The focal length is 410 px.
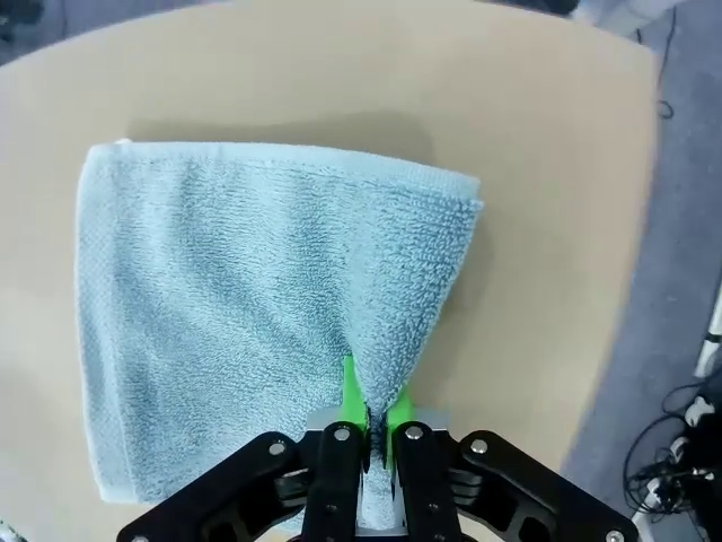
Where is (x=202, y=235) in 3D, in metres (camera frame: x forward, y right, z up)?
(0.142, -0.059, 0.016)

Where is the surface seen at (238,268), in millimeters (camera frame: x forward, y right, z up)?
(144, -45, 4)

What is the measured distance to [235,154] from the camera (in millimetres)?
132

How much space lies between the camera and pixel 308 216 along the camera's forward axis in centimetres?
13.1

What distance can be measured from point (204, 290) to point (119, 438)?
91mm

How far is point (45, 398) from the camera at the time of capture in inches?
9.16

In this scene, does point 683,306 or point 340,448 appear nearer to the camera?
point 340,448

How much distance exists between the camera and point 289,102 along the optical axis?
151 millimetres

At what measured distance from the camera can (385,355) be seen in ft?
0.408

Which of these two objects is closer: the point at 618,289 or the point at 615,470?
the point at 618,289

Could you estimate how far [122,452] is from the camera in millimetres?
160

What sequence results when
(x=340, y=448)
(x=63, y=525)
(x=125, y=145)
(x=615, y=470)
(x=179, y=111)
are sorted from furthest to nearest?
(x=615, y=470)
(x=63, y=525)
(x=179, y=111)
(x=125, y=145)
(x=340, y=448)

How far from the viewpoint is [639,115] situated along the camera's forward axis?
0.129 metres

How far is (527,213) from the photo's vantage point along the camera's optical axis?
0.488 ft

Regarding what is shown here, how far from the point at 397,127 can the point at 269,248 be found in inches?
2.60

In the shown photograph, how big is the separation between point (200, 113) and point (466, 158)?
0.113 metres

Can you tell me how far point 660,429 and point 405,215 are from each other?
142.4 cm

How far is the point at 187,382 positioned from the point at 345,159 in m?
0.113

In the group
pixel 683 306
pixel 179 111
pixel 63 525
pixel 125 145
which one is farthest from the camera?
pixel 683 306

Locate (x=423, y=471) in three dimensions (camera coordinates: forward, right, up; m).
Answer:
(0.089, 0.014, -0.045)

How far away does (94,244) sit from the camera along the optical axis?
0.468 feet

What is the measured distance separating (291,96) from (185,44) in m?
0.060

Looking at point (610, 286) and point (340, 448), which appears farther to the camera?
point (610, 286)
